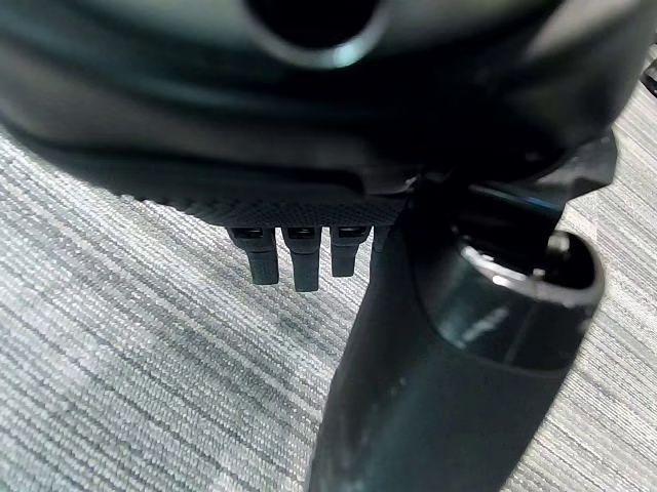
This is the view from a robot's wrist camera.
Q: Can you tell me which is farther away, the surface at column 185, row 284 or the surface at column 421, row 175?
A: the surface at column 185, row 284
Q: How far is the surface at column 61, row 198 located from the surface at column 411, row 197?
A: 8.6 in
Q: how far apart the surface at column 421, row 175 and the surface at column 638, row 395
A: 13.9 in
Q: Need to know if the surface at column 631, row 423 is further from the camera than the surface at column 61, row 198.
A: yes
Q: depth check: the surface at column 163, row 76 vs the surface at column 638, row 395, which is farther
A: the surface at column 638, row 395
Q: camera to the surface at column 411, row 197 distance pls
A: 2.7 in
